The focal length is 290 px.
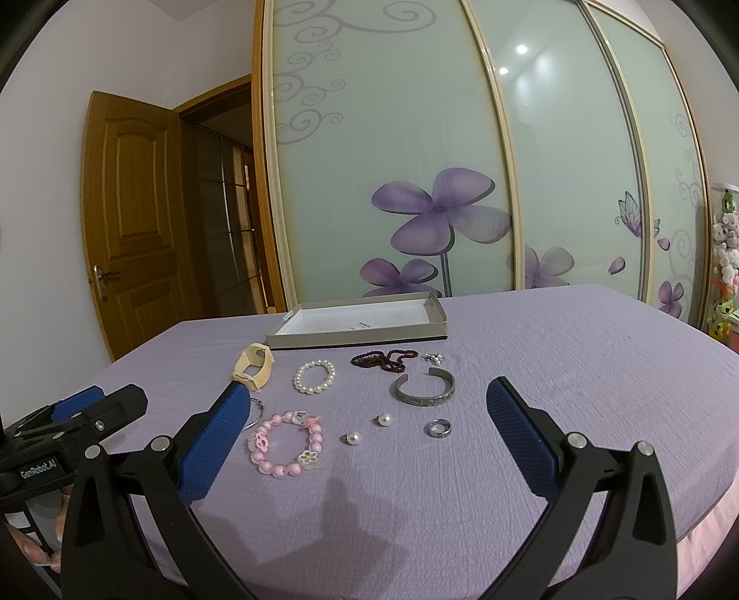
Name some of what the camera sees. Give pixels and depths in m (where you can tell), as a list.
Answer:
- dark red bead strand [379,361]
- ring [439,428]
- brooch [434,357]: 0.365 m

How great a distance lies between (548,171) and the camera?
0.836m

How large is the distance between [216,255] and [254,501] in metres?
2.362

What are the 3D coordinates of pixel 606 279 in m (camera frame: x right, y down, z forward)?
(1.050, -0.090, 0.936)

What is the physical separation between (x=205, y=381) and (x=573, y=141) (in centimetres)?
136.8

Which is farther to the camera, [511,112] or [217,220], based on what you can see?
[217,220]

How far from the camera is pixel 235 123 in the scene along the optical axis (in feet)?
6.588

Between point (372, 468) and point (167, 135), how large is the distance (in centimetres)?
214.2

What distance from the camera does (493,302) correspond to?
0.558 meters

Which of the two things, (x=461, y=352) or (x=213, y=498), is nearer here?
(x=213, y=498)

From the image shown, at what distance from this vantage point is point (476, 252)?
926 millimetres

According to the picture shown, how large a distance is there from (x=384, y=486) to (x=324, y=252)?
0.856m

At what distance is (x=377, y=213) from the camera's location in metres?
0.916

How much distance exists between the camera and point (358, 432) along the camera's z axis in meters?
0.248

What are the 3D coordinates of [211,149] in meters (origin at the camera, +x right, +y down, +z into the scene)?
(-1.409, -1.340, 2.000)

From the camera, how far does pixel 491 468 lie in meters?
0.179

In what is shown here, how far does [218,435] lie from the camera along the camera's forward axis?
0.078m

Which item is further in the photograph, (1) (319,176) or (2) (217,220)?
(2) (217,220)
